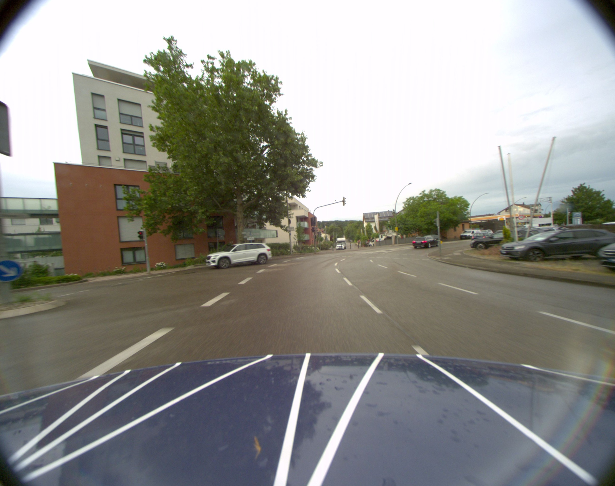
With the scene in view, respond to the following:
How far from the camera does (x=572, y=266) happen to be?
8.51 meters

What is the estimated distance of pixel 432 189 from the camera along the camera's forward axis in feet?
145

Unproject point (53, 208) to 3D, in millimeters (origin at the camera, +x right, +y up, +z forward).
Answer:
(-20836, 3012, 17610)

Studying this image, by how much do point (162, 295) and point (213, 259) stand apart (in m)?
6.73

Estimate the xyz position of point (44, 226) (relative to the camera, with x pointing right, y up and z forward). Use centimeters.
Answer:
(-5155, 362, 4208)

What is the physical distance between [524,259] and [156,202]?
2255 centimetres

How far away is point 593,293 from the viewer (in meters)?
5.94

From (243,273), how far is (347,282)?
21.1 feet

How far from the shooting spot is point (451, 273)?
399 inches

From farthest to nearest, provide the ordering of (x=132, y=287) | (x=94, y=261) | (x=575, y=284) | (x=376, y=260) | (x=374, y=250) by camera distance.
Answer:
(x=374, y=250)
(x=94, y=261)
(x=376, y=260)
(x=132, y=287)
(x=575, y=284)

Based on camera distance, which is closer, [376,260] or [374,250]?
[376,260]

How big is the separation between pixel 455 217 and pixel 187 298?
45350 mm

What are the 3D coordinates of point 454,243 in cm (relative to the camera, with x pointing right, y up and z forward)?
(2103, 24, 3113)

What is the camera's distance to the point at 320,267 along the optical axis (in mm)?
13749

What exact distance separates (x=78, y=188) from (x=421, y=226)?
155 feet

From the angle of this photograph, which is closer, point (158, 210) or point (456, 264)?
point (456, 264)

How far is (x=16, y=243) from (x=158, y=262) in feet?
30.2

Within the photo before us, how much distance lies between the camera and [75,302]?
287 inches

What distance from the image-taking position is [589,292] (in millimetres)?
5964

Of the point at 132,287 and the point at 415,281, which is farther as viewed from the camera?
the point at 132,287

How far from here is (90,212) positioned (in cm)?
1822

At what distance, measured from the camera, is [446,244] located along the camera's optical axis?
30441 millimetres

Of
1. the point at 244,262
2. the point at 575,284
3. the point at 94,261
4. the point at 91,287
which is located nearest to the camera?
the point at 575,284
